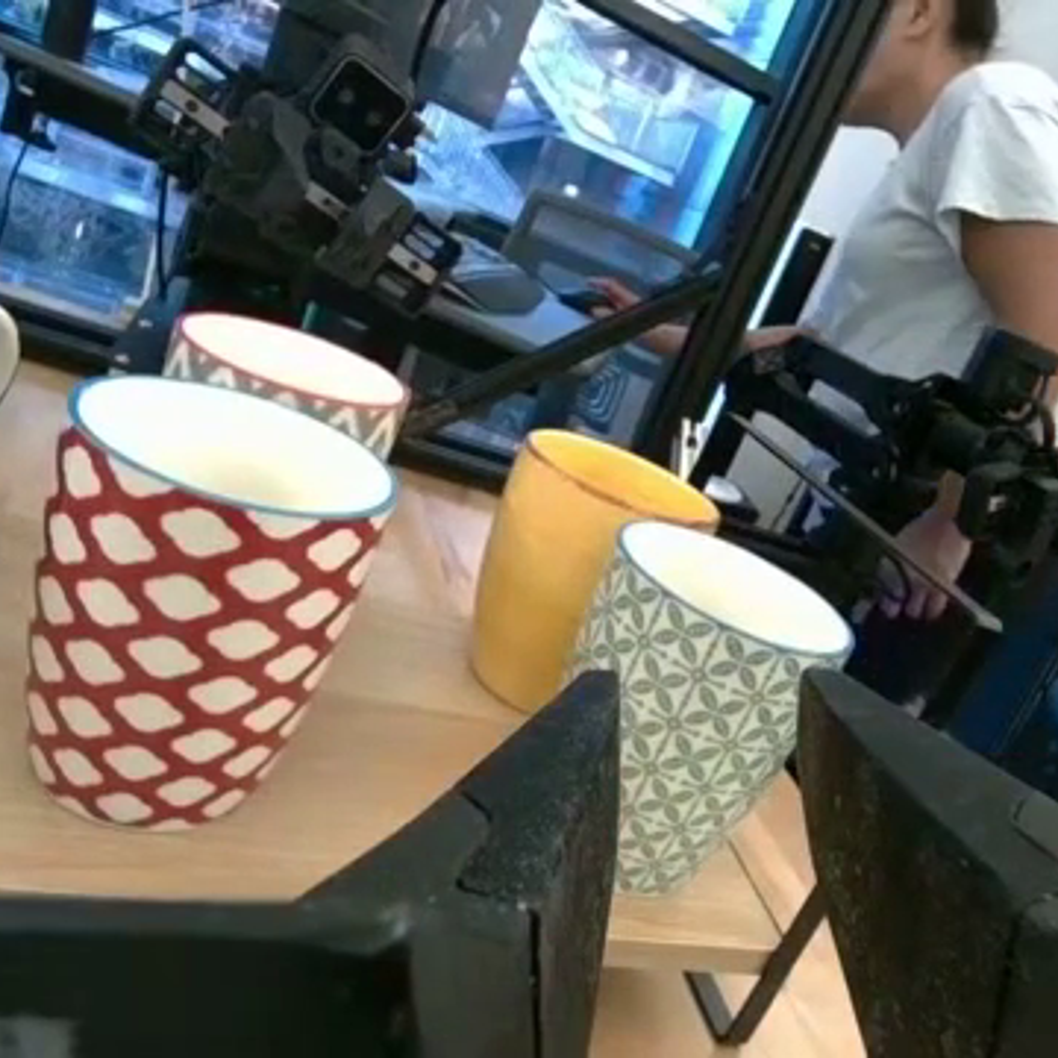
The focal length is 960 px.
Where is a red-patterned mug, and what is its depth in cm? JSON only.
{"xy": [213, 530], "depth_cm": 21.5}
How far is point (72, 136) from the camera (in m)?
1.205
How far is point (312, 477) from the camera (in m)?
0.273
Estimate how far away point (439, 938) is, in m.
0.038
